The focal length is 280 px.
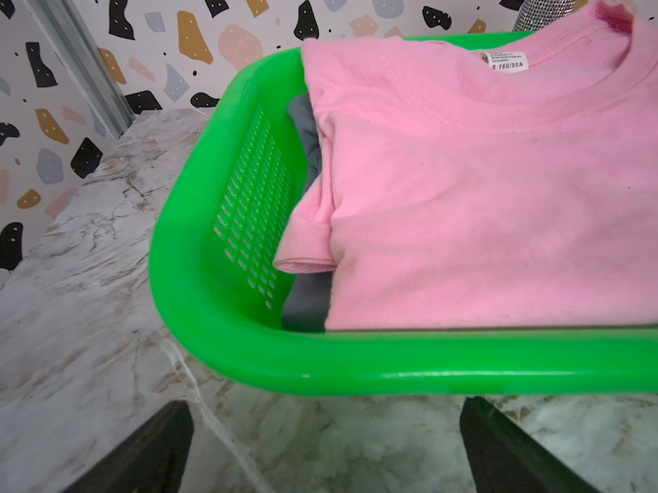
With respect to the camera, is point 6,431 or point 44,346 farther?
point 44,346

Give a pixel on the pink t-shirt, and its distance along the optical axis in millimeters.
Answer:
(513, 192), 145 millimeters

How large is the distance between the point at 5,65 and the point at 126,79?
125mm

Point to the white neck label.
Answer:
(508, 63)

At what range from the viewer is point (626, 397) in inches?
6.04

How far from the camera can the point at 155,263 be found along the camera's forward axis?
0.098 meters

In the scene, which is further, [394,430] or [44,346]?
[44,346]

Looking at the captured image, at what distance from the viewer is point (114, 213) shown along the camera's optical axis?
0.269m

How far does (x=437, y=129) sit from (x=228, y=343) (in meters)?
0.188

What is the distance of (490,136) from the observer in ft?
0.616

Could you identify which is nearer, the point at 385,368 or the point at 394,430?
the point at 385,368

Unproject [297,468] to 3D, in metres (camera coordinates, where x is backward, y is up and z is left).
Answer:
(-0.137, -0.105, 0.016)

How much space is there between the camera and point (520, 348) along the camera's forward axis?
0.077 metres

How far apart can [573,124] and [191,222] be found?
235 mm

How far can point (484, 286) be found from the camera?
9.5 cm

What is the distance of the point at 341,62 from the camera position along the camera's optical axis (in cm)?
20.5

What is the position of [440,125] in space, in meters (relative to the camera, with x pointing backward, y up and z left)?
(-0.197, 0.080, -0.079)

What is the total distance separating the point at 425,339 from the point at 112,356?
200 millimetres

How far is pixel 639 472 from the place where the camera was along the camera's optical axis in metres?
0.133
